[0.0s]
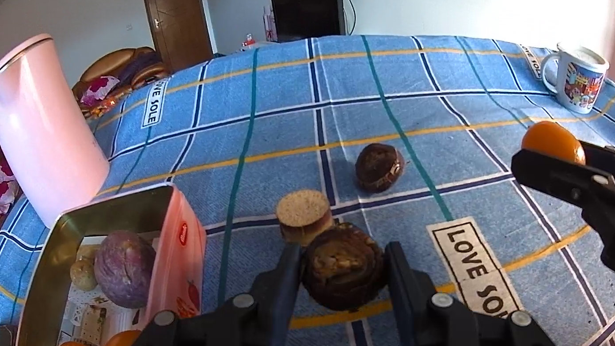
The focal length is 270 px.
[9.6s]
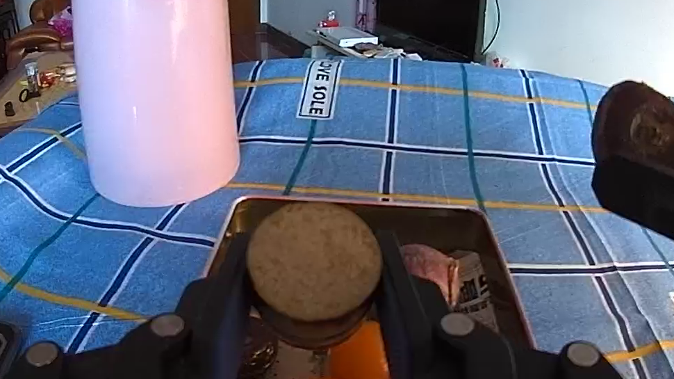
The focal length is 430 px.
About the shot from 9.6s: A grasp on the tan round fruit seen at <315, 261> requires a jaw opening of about three centimetres.
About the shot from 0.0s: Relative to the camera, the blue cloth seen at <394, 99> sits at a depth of thirty-one centimetres.
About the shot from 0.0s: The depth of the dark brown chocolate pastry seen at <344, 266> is ten centimetres.
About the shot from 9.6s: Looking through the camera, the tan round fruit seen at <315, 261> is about ten centimetres away.
